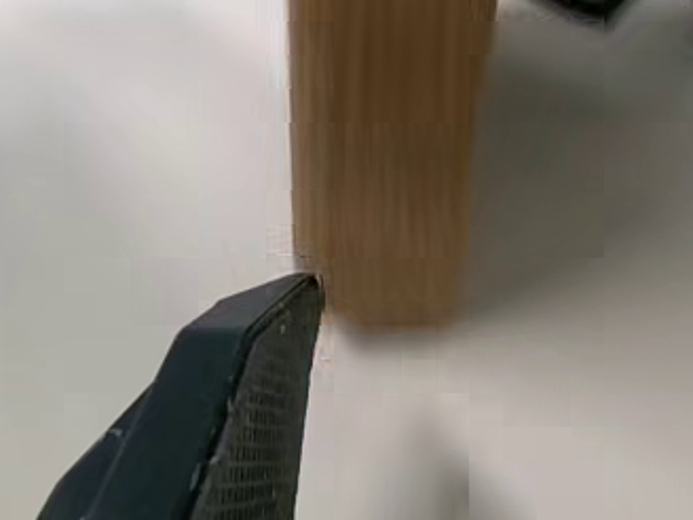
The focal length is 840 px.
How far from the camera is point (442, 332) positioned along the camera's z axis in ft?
0.468

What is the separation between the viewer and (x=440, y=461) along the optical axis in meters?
0.123

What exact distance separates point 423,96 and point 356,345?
0.048m

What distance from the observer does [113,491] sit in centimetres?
6.4

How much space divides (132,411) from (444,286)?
0.076 m

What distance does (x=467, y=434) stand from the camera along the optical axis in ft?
0.411

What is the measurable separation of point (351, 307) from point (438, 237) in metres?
0.020

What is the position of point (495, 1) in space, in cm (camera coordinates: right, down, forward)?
(2.1, -3.7, 11.6)

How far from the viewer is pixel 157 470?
6.4cm

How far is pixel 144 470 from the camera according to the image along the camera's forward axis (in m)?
0.065

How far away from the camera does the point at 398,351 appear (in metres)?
0.143

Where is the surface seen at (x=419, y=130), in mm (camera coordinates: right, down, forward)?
(11, -19, 123)

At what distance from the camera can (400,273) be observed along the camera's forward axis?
0.138 meters

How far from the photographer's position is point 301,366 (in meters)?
0.091

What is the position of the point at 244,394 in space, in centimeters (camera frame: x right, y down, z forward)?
(-0.8, 1.1, 7.3)
